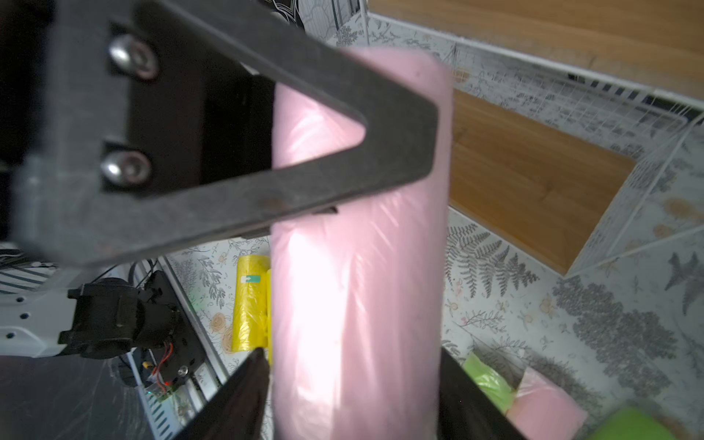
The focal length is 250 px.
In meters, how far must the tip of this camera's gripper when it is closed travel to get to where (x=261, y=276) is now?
0.317

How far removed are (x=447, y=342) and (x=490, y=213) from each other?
181mm

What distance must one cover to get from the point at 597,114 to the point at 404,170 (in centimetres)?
52.4

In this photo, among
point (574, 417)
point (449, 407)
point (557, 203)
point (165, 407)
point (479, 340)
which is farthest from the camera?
point (165, 407)

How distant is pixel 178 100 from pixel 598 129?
542 mm

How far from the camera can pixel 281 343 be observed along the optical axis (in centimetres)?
6.4

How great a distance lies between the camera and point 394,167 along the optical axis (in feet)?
0.178

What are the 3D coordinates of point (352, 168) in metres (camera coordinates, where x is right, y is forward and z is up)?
(0.001, 0.054, 0.011)

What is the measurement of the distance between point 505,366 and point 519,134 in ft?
1.052

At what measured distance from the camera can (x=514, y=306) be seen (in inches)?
12.79

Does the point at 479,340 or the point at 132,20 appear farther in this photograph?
the point at 479,340

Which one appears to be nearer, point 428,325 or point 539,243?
point 428,325

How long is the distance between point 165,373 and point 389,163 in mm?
510

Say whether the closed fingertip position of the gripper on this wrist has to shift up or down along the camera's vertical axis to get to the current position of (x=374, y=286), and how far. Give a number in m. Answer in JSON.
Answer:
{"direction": "up", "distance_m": 0.036}

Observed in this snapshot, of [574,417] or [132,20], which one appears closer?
[132,20]

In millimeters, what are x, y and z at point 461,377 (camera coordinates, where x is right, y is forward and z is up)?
(35, 77, -46)

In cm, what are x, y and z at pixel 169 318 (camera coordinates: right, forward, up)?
(-29.5, 40.5, -15.0)

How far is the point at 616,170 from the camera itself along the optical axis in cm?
34.1

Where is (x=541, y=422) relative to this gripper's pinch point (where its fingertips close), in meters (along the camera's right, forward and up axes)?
(0.196, 0.156, -0.142)

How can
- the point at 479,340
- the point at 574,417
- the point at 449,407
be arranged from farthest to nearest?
the point at 479,340
the point at 574,417
the point at 449,407

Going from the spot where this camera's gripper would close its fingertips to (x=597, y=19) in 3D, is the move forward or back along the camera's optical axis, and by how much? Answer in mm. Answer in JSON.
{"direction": "forward", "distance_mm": 60}

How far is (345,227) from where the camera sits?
0.196 feet

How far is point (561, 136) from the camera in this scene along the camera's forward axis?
1.236 feet

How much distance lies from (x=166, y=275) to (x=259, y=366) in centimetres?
50.4

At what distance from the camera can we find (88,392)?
41.9 centimetres

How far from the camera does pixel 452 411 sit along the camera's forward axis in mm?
72

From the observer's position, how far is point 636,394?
27.0 centimetres
